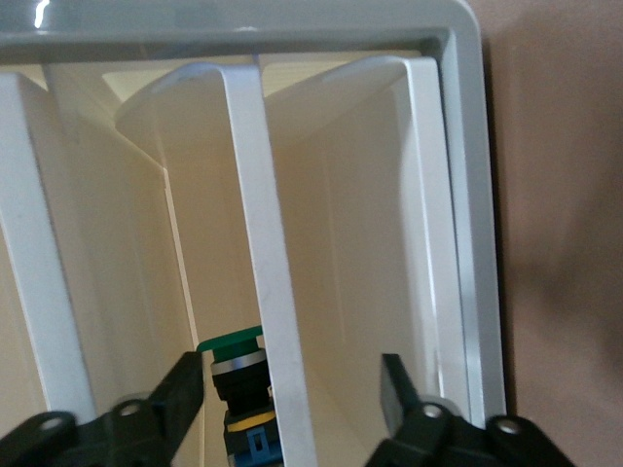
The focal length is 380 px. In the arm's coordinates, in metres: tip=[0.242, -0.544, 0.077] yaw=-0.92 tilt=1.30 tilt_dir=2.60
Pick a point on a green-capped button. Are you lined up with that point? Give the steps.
Green-capped button: pixel (231, 363)
Going straight down, the gripper lands at: (410, 350)
Error right in the image ≈ -0.025 m
Error up in the image ≈ -0.007 m
Image right, in the arm's axes = (cos(yaw), sin(yaw)) = (cos(-0.92), sin(-0.92)) = (0.606, -0.796)
Image up, in the arm's axes = (-sin(yaw), cos(yaw)) = (0.796, 0.606)
Move = error right × image right + error up × image up = -0.025 × (0.606, -0.796) + (-0.007) × (0.796, 0.606) = (-0.021, 0.016) m
Goal = tip + move = (0.242, -0.544) + (-0.021, 0.016) = (0.221, -0.528) m
Length of the move = √((-0.021)² + 0.016²) = 0.026 m
Lined up (within 0.02 m)? 0.026 ≥ 0.02, so no
